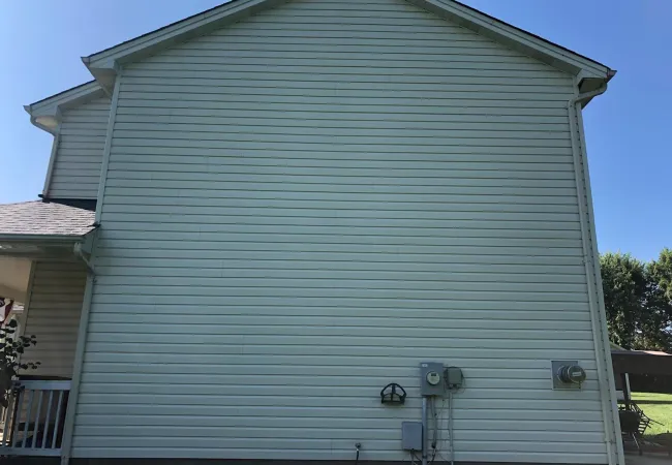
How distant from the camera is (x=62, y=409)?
5359 mm

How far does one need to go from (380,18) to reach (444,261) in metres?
3.51

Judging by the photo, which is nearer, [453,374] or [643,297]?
[453,374]

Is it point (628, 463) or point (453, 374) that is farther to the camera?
point (628, 463)

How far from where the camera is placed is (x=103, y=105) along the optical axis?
7.70 meters

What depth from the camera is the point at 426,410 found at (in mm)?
5145

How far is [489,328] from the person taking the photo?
17.7ft

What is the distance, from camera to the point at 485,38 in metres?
6.35

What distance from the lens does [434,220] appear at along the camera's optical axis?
571cm

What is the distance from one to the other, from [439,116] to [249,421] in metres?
4.37

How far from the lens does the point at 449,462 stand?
5.02 meters

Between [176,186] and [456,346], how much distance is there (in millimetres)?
3874

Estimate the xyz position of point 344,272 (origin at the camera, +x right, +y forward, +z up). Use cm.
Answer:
(10, 551, -47)

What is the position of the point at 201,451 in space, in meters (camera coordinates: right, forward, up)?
(-1.45, 5.02, -2.36)

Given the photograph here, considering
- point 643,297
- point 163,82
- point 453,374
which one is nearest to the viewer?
point 453,374

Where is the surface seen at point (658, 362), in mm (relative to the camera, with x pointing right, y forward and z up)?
(7626, 11023, -3072)

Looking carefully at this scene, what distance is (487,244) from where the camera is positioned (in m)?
5.64

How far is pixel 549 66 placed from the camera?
245 inches

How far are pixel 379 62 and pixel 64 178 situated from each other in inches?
203

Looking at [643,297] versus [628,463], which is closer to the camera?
[628,463]

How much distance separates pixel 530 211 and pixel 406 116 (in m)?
1.97

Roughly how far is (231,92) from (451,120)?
2909 mm

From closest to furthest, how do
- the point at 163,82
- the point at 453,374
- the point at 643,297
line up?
the point at 453,374 < the point at 163,82 < the point at 643,297
